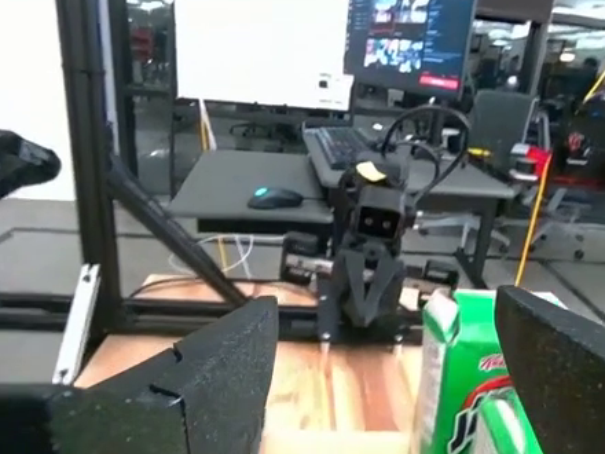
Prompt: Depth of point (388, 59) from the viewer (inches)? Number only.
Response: 45.7

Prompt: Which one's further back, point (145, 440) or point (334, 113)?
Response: point (334, 113)

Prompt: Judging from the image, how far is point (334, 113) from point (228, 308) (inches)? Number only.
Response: 109.5

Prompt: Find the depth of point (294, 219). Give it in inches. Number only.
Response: 38.0

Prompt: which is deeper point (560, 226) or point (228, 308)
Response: point (560, 226)

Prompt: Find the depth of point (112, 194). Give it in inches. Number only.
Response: 23.1

